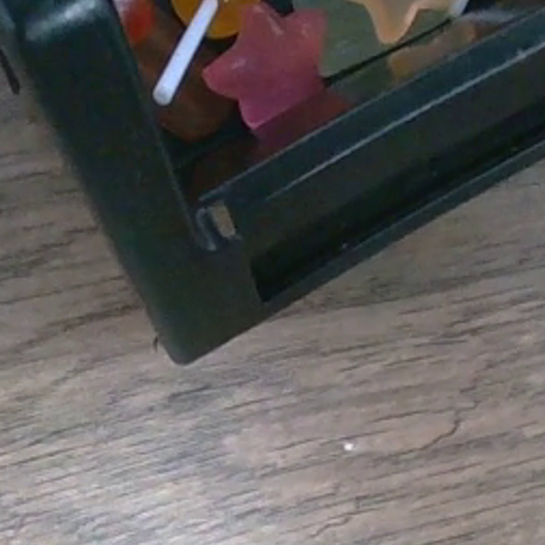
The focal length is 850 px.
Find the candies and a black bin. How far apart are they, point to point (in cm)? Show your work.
Candies: at (268, 59), depth: about 13.8 cm
Black bin: at (117, 177), depth: about 8.8 cm
Gap across the image: about 3.6 cm
Depth gap = 13.8 - 8.8 = 5.0 cm
Total distance = sqrt(gap across the image^2 + depth gap^2) = sqrt(3.6^2 + 5.0^2) = 6.2 cm
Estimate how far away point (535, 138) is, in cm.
12.8
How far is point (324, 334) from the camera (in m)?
0.159
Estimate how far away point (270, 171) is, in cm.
11.0
